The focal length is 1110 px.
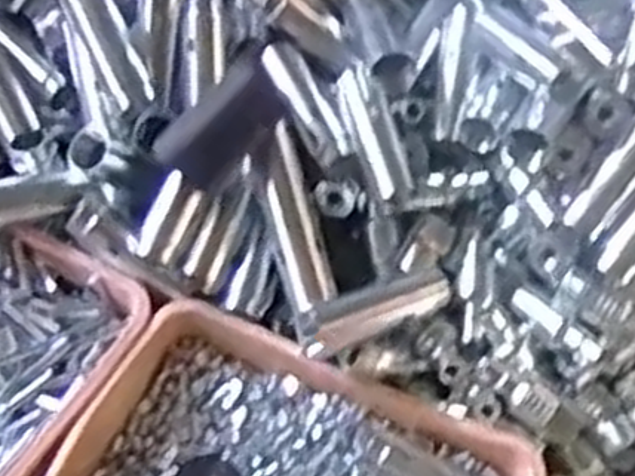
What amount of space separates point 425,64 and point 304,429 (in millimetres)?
196

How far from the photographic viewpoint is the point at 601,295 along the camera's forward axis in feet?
1.716

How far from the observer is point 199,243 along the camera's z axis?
54.5 centimetres

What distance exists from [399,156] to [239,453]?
0.162 meters

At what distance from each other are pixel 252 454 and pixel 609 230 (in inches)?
7.86

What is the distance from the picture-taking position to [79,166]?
1.851ft

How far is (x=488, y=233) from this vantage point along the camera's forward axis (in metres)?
0.543

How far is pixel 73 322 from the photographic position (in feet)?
1.810

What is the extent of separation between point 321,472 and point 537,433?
10.3 cm

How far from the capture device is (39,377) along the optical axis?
0.533m

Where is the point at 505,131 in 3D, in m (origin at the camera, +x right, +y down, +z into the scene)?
(0.089, -0.050, 0.521)

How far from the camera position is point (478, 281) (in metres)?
0.529

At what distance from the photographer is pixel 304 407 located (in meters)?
0.546

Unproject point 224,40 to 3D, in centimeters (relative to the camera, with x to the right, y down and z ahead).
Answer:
(-4.6, -9.9, 55.9)

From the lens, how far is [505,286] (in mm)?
553

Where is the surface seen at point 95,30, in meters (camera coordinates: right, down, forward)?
(-0.111, -0.105, 0.561)

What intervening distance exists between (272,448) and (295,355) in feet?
0.156

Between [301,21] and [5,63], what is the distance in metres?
0.161
